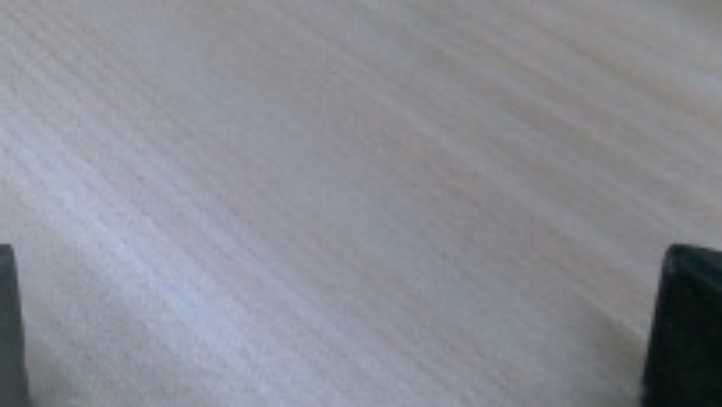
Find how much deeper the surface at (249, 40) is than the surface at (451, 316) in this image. 0.9 inches.
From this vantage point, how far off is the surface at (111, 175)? 4.6 inches.
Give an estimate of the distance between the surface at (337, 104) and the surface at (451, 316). 1.6 inches.
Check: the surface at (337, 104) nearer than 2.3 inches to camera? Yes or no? No.
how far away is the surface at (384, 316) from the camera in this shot 4.3 inches.
